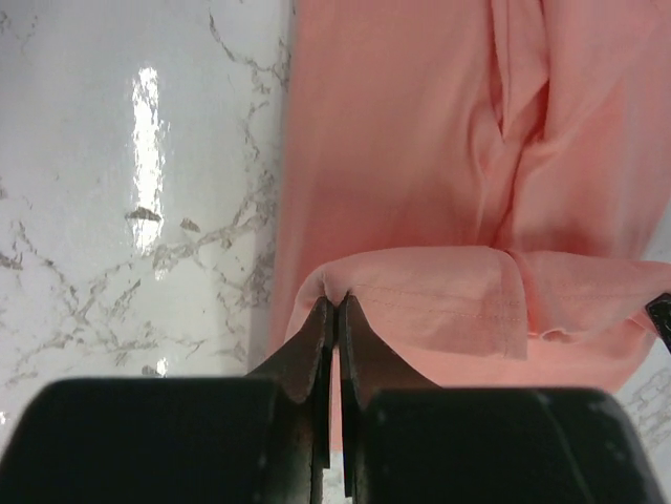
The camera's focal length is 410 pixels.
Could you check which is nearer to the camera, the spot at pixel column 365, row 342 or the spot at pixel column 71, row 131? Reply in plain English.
Comparing the spot at pixel column 365, row 342 with the spot at pixel column 71, row 131, the nearer to the camera is the spot at pixel column 365, row 342.
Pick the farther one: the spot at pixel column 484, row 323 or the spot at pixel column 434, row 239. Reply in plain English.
Measured from the camera, the farther of the spot at pixel column 484, row 323 and the spot at pixel column 434, row 239 is the spot at pixel column 434, row 239.
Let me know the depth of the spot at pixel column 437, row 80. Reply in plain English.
The range from the camera to the spot at pixel column 437, row 80 is 0.178 m.
